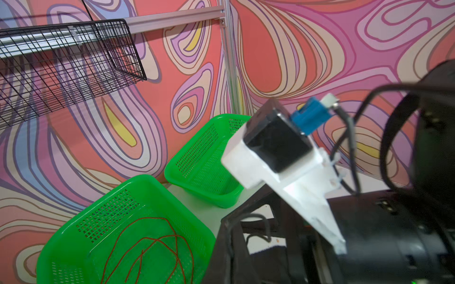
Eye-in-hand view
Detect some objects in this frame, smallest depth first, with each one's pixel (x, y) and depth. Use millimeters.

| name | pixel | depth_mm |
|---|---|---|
| green plastic basket | [78, 252] | 400 |
| green plastic basket | [197, 168] | 611 |

